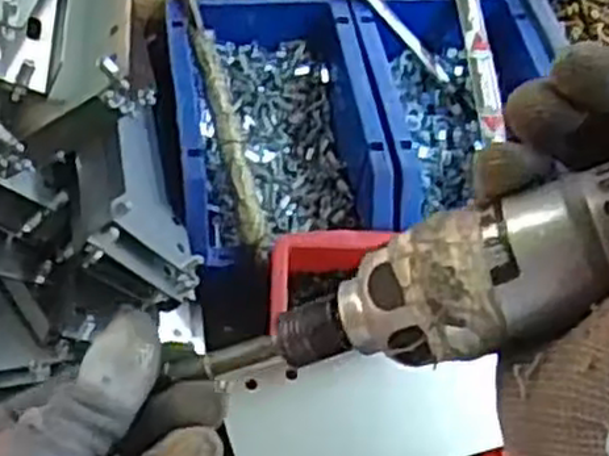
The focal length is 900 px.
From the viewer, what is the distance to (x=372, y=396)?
0.366 metres

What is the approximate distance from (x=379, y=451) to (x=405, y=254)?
0.124m

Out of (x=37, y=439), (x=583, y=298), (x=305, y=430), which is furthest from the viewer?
(x=305, y=430)

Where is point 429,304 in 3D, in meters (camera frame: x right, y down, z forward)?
(0.034, 0.021, 0.248)

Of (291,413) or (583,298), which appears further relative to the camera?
(291,413)

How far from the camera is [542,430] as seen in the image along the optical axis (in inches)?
9.48

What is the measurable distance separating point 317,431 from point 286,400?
0.060ft

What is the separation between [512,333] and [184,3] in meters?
0.306

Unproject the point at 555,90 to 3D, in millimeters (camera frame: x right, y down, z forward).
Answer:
(70, -39, 252)

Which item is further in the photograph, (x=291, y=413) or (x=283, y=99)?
(x=283, y=99)

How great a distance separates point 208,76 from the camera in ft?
1.512

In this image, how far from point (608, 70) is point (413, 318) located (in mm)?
86

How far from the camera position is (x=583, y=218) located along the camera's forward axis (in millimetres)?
236

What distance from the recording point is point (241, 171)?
437 mm

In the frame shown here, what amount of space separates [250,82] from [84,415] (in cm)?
27.3

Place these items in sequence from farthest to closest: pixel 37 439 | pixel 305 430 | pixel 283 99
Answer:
pixel 283 99
pixel 305 430
pixel 37 439

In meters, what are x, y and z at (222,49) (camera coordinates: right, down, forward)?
(-0.046, -0.101, 0.506)

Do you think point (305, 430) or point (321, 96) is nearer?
point (305, 430)

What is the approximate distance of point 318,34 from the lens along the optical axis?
516 mm

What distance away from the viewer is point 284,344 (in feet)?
0.918

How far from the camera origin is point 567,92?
0.251 m

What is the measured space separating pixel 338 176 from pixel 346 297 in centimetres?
21.1

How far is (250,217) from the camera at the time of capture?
42.7 centimetres
